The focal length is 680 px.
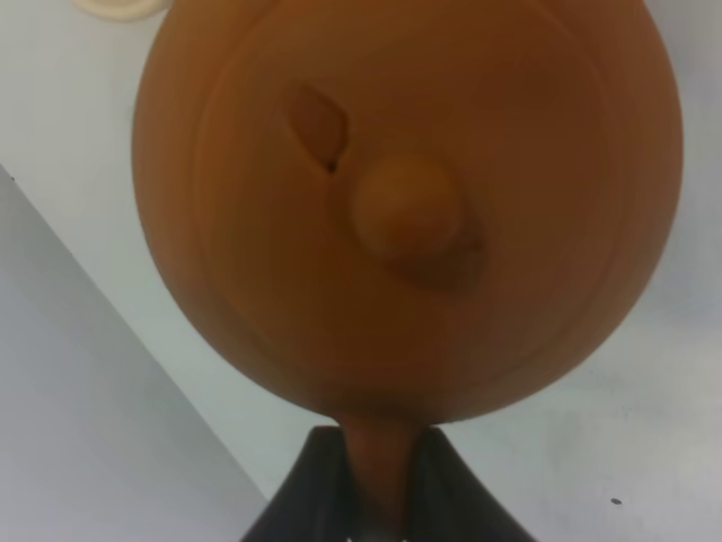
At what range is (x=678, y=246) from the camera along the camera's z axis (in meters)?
0.180

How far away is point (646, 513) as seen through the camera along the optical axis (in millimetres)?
248

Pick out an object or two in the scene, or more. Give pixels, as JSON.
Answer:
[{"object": "brown teapot", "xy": [406, 202]}]

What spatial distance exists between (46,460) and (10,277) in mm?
89

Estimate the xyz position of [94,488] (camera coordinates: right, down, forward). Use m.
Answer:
(-0.132, 0.103, 0.333)

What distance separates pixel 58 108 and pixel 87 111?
0.044 ft

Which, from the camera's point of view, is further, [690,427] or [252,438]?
[252,438]

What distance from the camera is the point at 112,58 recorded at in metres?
0.218

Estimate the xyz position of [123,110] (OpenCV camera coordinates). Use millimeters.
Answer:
(-82, -55, 231)

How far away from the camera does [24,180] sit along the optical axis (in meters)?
0.278

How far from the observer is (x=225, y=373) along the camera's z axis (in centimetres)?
30.9

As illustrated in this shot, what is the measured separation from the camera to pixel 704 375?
0.202 metres

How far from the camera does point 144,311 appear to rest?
0.304 m

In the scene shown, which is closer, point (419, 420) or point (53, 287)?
point (419, 420)

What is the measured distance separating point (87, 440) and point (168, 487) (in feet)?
0.161

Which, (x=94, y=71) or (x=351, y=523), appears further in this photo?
(x=94, y=71)

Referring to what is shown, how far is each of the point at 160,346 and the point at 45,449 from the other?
7.1 cm

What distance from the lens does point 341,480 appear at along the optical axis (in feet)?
0.327
